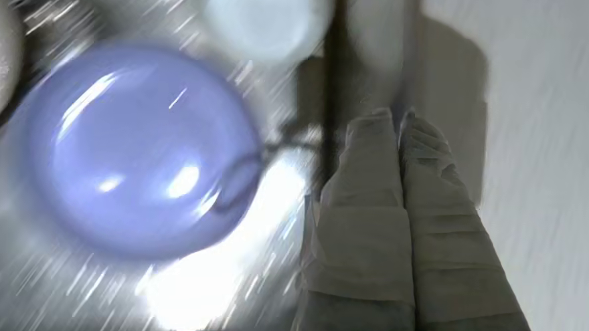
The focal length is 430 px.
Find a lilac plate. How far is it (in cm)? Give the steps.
Location: (136, 147)
Edge pixels: (31, 103), (251, 201)
Apparent span = √((251 - 31)² + (201 - 103)²) = 241 px
Physical span ≈ 20.0 cm
Distance from the camera = focal length · physical span / apparent span = 430 · 20.0 / 241 = 35.7 cm
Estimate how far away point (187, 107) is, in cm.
38.5
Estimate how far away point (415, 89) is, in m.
0.225
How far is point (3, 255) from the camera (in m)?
0.373
